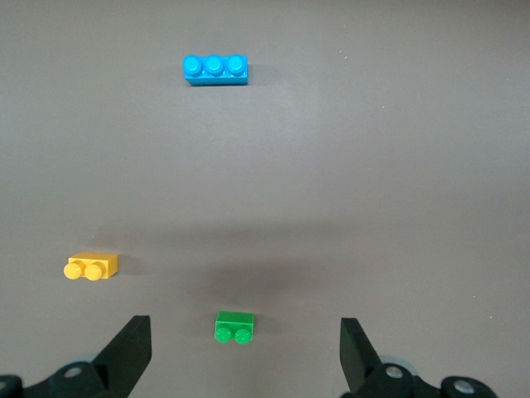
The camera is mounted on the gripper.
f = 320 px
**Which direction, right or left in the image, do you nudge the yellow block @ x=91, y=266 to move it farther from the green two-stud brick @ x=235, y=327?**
left

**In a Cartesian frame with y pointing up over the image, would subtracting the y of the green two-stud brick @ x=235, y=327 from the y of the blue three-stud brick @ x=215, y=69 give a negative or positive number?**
positive

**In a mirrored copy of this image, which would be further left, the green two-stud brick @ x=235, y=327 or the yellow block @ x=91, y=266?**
the green two-stud brick

